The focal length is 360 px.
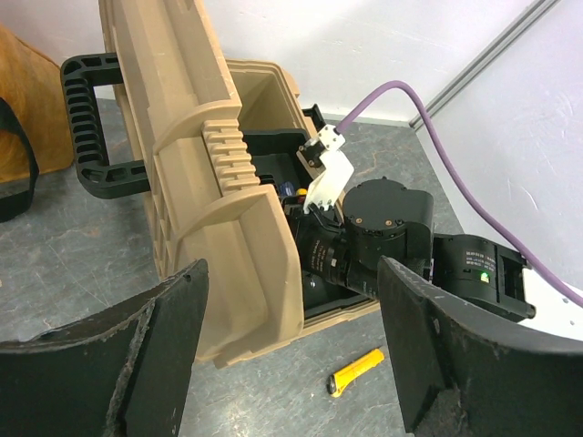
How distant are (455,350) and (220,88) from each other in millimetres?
176

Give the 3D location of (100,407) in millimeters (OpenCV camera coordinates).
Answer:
(-38, 36, 68)

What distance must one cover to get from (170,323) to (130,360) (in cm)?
2.5

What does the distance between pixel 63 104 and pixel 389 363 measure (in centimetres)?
66.5

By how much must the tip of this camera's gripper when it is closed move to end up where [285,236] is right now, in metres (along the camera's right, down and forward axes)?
(-0.003, -0.012, 0.017)

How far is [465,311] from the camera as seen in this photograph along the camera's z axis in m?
0.089

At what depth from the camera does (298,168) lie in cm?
57.6

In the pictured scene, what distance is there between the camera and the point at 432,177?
98.1cm

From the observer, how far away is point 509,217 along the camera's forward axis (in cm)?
86.7

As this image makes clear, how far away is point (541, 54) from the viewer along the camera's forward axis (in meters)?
0.791

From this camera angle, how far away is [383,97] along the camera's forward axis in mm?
938

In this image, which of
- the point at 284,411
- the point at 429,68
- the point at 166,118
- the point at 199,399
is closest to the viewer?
the point at 166,118

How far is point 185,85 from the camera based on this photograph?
0.218 m

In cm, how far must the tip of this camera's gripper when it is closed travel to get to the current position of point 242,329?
5.0

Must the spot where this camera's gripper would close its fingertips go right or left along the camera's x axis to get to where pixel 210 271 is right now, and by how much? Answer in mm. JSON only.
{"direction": "left", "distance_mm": 41}

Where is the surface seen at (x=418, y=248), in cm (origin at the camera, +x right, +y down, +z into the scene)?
(9.4, 2.2, 27.4)

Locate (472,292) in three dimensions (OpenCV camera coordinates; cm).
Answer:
(13.6, 5.7, 27.5)

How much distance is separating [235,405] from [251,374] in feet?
0.158

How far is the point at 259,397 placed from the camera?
52.9 cm

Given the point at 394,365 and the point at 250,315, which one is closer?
the point at 394,365

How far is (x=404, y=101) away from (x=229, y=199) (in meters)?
0.929

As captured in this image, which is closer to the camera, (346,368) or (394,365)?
(394,365)

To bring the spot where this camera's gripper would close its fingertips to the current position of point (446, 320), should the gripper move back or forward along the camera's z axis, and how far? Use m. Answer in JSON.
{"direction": "back", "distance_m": 0.067}

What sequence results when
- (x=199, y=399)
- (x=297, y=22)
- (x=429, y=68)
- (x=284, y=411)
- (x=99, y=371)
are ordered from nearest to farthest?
(x=99, y=371) < (x=199, y=399) < (x=284, y=411) < (x=297, y=22) < (x=429, y=68)

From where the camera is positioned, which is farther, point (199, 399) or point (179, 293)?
point (199, 399)

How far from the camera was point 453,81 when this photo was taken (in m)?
0.957

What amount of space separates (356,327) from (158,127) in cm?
55.2
